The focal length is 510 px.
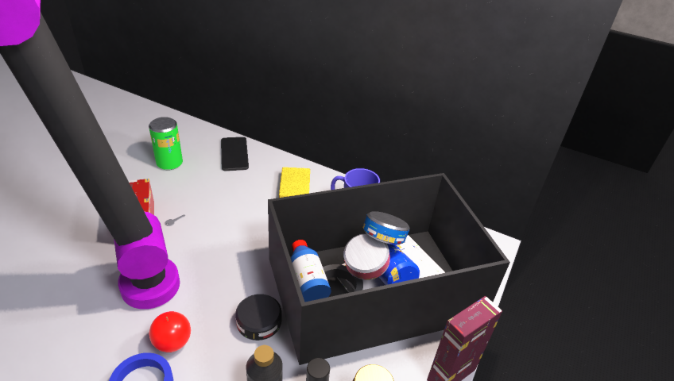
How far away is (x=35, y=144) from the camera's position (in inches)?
52.68

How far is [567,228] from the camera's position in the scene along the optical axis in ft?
7.197

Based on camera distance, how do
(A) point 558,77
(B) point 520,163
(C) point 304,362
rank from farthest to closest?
(B) point 520,163
(A) point 558,77
(C) point 304,362

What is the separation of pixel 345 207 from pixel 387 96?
57.5cm

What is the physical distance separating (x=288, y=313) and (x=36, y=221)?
62.8 cm

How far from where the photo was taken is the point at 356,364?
0.915 metres

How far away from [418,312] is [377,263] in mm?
113

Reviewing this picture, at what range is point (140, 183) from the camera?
44.83 inches

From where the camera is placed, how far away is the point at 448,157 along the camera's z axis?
5.031ft

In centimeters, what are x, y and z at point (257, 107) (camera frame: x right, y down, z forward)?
(-27.8, -29.2, 179.1)

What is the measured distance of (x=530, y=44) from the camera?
124.2 centimetres

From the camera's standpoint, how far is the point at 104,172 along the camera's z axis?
0.781 metres

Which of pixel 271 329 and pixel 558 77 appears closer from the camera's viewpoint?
pixel 271 329

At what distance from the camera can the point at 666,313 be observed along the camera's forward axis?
1.875m

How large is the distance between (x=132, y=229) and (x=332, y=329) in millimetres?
380

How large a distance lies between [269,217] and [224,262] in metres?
0.161

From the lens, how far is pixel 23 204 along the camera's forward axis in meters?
1.167

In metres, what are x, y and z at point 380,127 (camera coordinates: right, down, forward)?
(0.135, -0.197, 1.590)

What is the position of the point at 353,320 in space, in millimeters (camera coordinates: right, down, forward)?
(28, 221, 867)

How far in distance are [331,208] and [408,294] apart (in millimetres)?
260

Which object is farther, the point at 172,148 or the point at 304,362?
the point at 172,148

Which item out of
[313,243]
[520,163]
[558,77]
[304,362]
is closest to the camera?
[304,362]

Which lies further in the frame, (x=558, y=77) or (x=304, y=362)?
(x=558, y=77)
